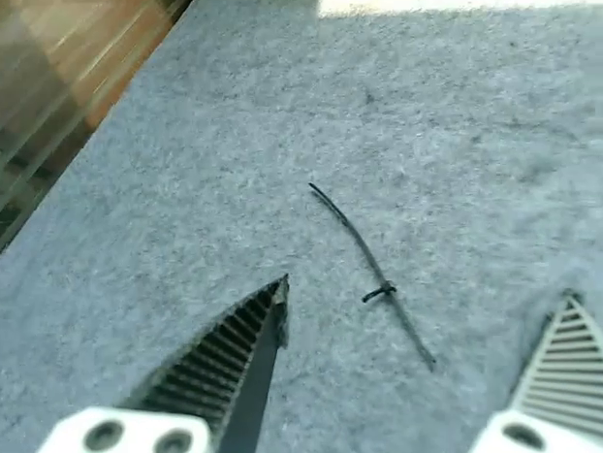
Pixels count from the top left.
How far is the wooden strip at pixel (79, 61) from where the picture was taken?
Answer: Roughly 41.2 centimetres.
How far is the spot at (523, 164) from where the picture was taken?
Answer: Roughly 17.8 centimetres.
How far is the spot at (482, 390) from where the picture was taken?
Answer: Roughly 14.7 centimetres.
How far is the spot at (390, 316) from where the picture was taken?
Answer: Roughly 17.6 centimetres.
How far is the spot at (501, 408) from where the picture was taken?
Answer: Roughly 14.2 centimetres.
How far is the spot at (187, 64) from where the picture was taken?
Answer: Roughly 38.5 centimetres.
